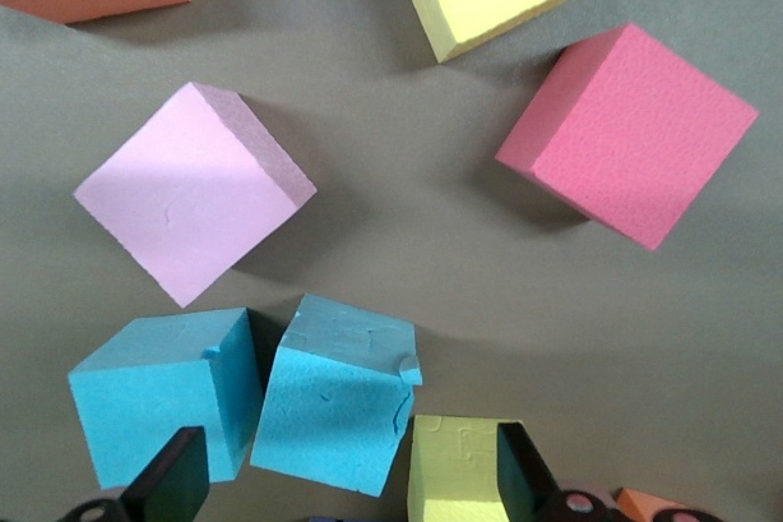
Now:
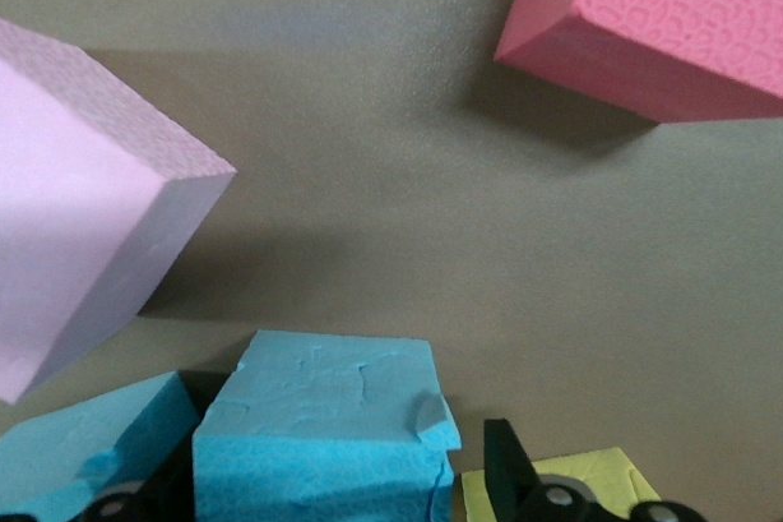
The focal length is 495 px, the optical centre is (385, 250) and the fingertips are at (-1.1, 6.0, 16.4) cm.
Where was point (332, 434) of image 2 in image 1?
[352, 362]
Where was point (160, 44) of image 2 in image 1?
[285, 101]
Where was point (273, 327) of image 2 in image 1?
[315, 293]
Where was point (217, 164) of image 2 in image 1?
[308, 185]
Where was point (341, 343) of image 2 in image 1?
[358, 313]
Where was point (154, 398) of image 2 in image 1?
[236, 323]
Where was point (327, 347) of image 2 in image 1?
[349, 314]
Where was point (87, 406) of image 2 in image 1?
[186, 317]
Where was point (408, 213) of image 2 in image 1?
[418, 240]
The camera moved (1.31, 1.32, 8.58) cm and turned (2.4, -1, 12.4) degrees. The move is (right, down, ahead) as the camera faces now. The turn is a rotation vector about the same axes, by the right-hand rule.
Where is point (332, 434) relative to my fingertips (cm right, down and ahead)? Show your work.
Same point in image 1: (352, 362)
Lens distortion: small
Without the rotation = (352, 362) rotated by (-2.4, 1, -12.4) degrees = (388, 387)
Parallax in x = 388 − 332 = 56 px
Pixels from centre = 388 − 385 = 3 px
Depth = (focal length × move right − pixels from centre × move ahead) / parallax = (495 × 1.31 − 3 × 8.58) / 56 = (648.45 − 25.74) / 56 = 622.71 / 56 = 11.1 cm
Right of the camera = (x − centre x) × depth / focal length = (332 − 385) × 11.1 / 495 = -1.2 cm
Down from the camera = (y − centre y) × depth / focal length = (434 − 250) × 11.1 / 495 = 4.1 cm
From the fingertips = (right, down, depth) − fingertips = (-1.2, 4.1, 11.1) − (-1.1, 6.0, 16.4) = (-0.1, -1.9, -5.3) cm
Is that point where the fingertips would close? no
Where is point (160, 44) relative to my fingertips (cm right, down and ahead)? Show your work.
Same point in image 1: (285, 101)
Lens distortion: small
Without the rotation = (285, 101) rotated by (-2.4, 1, -12.4) degrees = (268, 147)
Parallax in x = 268 − 160 = 108 px
Pixels from centre = 268 − 385 = -117 px
Depth = (focal length × move right − pixels from centre × move ahead) / parallax = (495 × 1.31 − (-117) × 8.58) / 108 = (648.45 − (-1003.86)) / 108 = 1652.31 / 108 = 15.3 cm
Right of the camera = (x − centre x) × depth / focal length = (160 − 385) × 15.3 / 495 = -7.0 cm
Down from the camera = (y − centre y) × depth / focal length = (44 − 250) × 15.3 / 495 = -6.4 cm
From the fingertips = (right, down, depth) − fingertips = (-7.0, -6.4, 15.3) − (-1.1, 6.0, 16.4) = (-5.9, -12.4, -1.1) cm
Is that point where the fingertips would close? no
